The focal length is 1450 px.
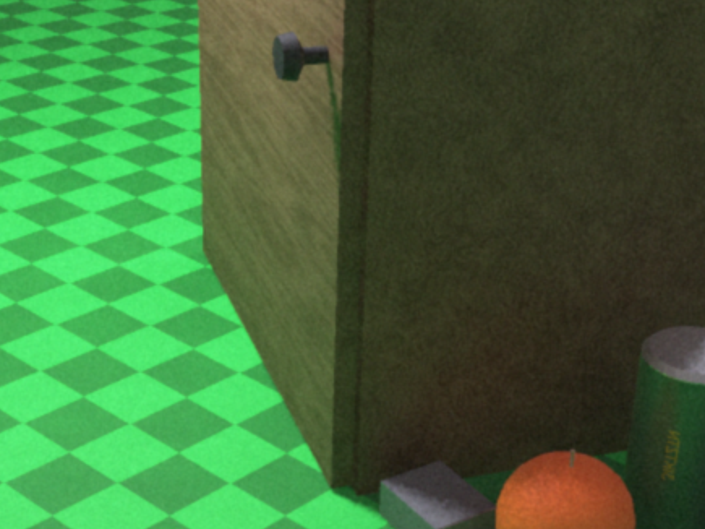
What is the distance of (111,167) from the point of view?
138.7 cm

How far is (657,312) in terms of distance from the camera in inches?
36.30

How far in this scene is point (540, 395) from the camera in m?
0.921

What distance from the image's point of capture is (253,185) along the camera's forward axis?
1.021m

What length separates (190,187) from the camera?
4.430 feet

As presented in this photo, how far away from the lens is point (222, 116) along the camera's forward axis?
1091 mm

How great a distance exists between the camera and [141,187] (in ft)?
4.418

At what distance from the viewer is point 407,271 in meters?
0.851

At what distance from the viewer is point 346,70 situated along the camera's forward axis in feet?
2.606
